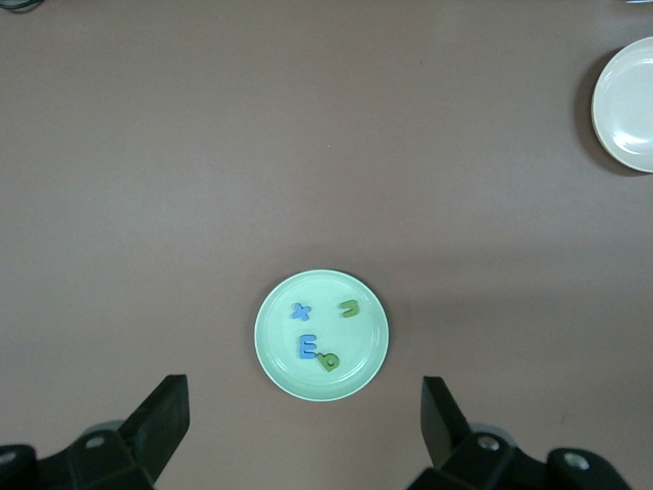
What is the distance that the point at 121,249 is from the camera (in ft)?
1.980

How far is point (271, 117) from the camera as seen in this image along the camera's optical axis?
1.961ft

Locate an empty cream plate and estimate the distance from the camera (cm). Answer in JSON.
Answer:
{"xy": [628, 103], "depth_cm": 59.3}

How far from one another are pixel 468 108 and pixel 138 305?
59.3 centimetres

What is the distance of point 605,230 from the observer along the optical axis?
618mm

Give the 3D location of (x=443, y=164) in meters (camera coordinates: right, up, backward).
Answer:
(0.175, 0.130, -0.607)

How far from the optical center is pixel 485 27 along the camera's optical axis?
0.598 metres

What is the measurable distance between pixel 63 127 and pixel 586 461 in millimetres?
720

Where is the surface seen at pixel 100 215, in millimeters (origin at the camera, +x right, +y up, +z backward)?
(-350, 51, -600)

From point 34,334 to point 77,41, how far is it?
17.74 inches

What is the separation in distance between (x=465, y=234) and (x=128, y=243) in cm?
52.0

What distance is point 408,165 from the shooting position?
0.606 meters

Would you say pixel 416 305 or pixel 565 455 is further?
pixel 416 305

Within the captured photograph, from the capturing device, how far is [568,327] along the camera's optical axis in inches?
24.61

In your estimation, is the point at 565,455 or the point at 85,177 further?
the point at 85,177

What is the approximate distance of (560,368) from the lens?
24.73 inches

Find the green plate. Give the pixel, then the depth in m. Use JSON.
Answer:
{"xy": [362, 342], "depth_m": 0.612}

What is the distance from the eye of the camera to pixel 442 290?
61.6cm
